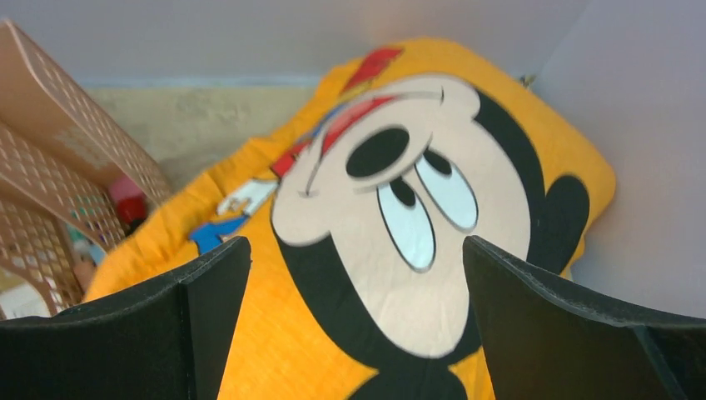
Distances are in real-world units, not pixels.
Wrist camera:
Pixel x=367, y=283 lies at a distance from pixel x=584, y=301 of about 21.9 centimeters.
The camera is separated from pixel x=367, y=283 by 29.1 centimeters.
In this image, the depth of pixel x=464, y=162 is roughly 34.5 centimeters.
